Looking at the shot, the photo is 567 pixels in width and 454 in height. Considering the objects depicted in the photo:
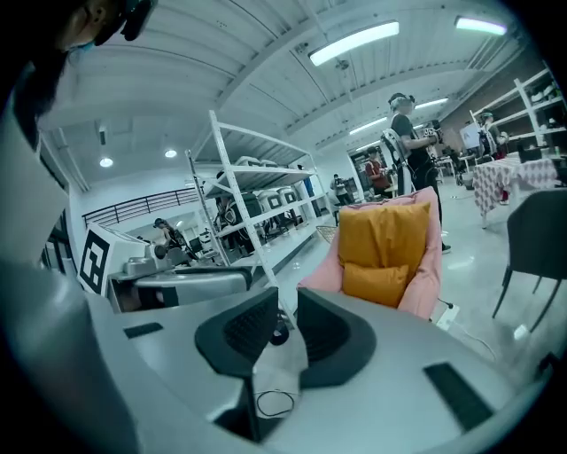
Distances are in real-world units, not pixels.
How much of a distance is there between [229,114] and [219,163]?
1.205 meters

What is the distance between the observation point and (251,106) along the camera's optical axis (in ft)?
6.029

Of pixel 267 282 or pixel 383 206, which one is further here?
pixel 267 282

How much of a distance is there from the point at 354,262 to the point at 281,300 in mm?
644

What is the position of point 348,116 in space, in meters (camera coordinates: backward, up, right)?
(-3.003, 3.050, 1.719)

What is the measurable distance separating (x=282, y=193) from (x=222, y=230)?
873mm

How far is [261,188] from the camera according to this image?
1.969 meters

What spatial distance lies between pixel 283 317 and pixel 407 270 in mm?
1023

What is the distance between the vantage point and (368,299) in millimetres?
529

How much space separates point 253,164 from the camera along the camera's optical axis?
135.9 cm

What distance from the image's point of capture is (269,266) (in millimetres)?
956

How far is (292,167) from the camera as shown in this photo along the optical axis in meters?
2.735

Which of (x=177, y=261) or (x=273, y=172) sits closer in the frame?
(x=273, y=172)

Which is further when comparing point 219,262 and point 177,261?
point 219,262

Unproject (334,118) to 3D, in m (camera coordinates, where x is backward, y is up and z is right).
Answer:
(-2.991, 2.887, 1.267)

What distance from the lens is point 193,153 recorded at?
1120 mm

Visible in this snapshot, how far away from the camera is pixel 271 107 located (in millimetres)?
2042
